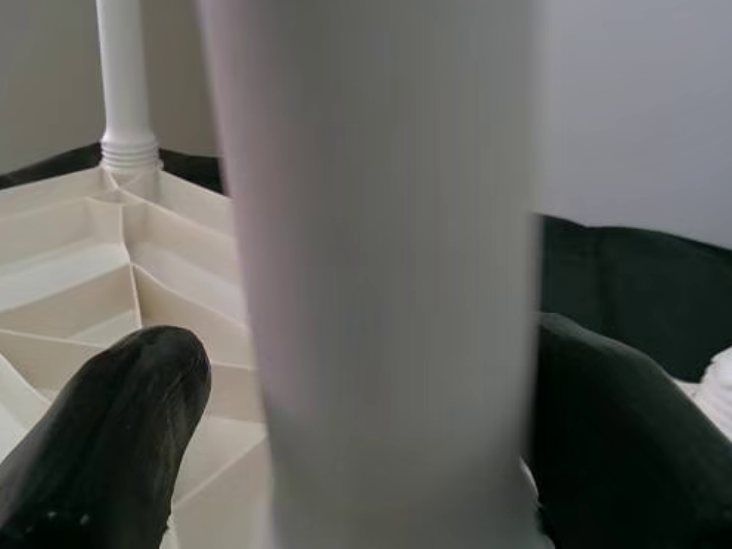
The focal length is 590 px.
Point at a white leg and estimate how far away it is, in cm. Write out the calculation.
Position in the image: (129, 145)
Edges: (100, 54), (143, 52)
Size in pixels = sqrt((143 - 100)^2 + (54 - 52)^2) = 43 px
True size ≈ 3.3 cm
Depth = focal length * true size / size in pixels = 590 * 3.3 / 43 = 45.3 cm
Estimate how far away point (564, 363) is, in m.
0.07
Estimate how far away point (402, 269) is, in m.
0.06
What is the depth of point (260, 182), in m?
0.07
